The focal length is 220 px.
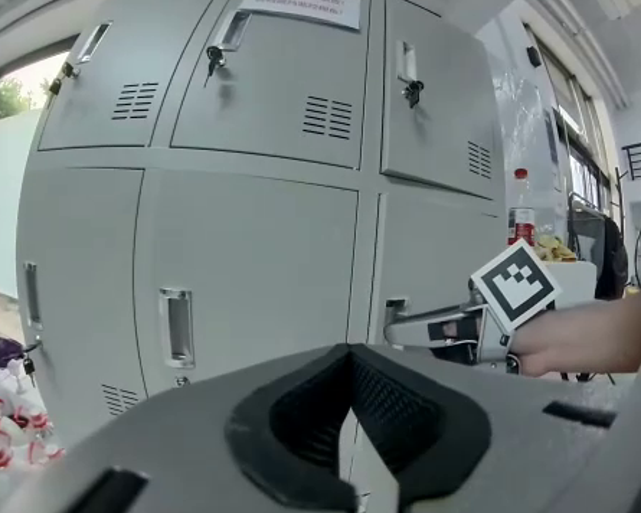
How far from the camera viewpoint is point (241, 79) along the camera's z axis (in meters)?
0.250

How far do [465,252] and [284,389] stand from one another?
367 millimetres

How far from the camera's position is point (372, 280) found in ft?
0.990

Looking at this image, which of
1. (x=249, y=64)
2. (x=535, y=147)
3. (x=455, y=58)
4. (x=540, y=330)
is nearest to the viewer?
(x=540, y=330)

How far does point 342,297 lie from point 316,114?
25.9 cm

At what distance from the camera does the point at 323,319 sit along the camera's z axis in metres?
0.292

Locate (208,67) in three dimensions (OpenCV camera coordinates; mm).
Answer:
(-175, -273, 239)

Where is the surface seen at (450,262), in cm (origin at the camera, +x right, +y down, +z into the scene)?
(21.1, 1.3, 31.8)

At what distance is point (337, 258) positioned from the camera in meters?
0.289

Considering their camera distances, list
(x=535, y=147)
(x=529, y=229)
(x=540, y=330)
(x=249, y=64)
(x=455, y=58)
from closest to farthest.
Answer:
(x=540, y=330) → (x=249, y=64) → (x=455, y=58) → (x=529, y=229) → (x=535, y=147)

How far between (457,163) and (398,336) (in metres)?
0.300

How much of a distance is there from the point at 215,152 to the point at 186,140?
4.6 centimetres

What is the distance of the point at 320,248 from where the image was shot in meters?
0.285

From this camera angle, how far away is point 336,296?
0.960ft

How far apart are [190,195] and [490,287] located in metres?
0.356

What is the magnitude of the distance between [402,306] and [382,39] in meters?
0.469

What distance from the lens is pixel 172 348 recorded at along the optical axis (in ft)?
0.854

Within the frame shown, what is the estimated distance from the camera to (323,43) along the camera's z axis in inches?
10.26

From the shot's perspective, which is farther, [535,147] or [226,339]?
[535,147]

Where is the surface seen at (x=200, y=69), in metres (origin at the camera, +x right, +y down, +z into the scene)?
(-0.185, -0.267, 0.238)

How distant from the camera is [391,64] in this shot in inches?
10.80

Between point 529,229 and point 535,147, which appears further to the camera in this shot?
point 535,147

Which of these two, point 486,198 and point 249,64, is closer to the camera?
point 249,64
